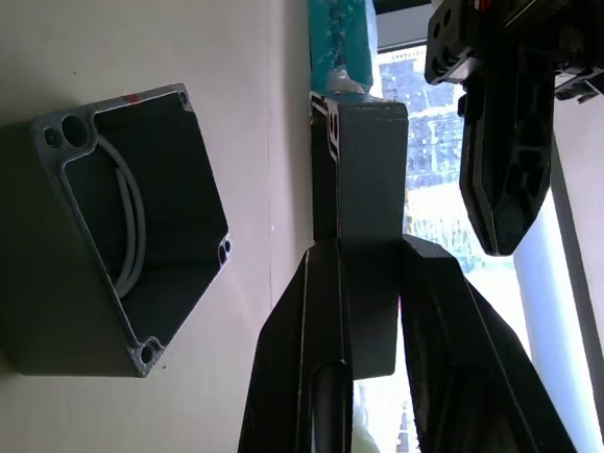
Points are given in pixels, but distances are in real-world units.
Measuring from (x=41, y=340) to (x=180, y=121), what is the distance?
0.306ft

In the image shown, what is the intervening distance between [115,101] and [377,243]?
0.279 feet

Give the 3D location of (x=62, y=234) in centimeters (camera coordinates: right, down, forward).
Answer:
(-6.1, 0.2, 10.2)

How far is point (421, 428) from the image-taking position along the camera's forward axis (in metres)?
0.07

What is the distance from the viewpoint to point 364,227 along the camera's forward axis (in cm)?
9.4

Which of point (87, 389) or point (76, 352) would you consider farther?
point (87, 389)

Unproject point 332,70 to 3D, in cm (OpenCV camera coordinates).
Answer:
(4.4, -23.0, 59.4)

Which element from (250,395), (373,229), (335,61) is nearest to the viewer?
(250,395)

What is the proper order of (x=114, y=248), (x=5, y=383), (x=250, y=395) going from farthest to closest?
(x=114, y=248) > (x=5, y=383) > (x=250, y=395)

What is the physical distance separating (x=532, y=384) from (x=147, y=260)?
159mm

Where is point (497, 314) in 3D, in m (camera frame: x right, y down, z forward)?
(0.033, 0.015, 0.069)

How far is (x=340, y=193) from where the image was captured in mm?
92

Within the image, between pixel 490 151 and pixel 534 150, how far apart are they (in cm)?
1.4

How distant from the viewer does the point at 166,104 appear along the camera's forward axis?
0.503 ft

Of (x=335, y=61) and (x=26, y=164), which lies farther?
(x=335, y=61)

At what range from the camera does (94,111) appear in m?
0.11

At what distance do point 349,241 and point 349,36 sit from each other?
559 millimetres

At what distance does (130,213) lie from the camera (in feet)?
0.58

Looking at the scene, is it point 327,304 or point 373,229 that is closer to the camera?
point 327,304

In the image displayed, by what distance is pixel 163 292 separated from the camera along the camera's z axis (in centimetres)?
16.4

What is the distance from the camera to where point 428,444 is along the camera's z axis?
6.9cm

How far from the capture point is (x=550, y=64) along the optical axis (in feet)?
0.46
